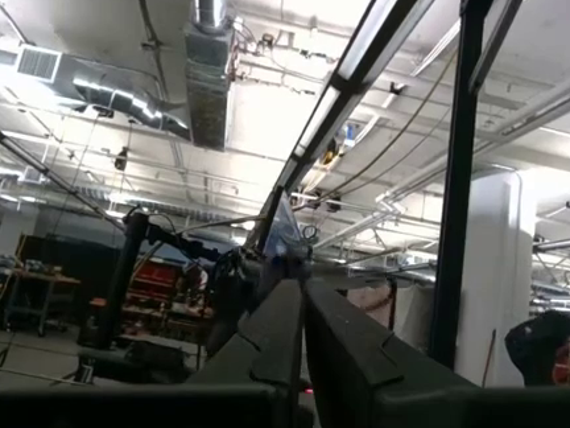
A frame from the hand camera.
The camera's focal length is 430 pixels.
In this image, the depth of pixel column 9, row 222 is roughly 4.75 m.
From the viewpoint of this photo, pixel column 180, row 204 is 5.33 m away.
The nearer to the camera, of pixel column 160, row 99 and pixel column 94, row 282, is pixel column 160, row 99.
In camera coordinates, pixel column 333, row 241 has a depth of 5.30 m.
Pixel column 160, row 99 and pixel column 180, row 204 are 1.79 m apart.
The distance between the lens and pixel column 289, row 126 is 3.84 m.
